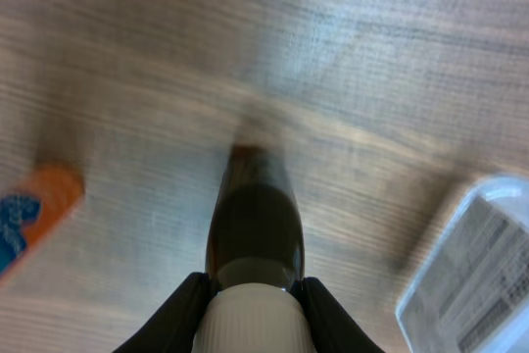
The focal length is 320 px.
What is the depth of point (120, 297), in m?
0.20
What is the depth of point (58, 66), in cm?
14.6
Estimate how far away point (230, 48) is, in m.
0.14
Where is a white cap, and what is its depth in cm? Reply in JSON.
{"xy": [254, 323], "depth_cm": 6.7}
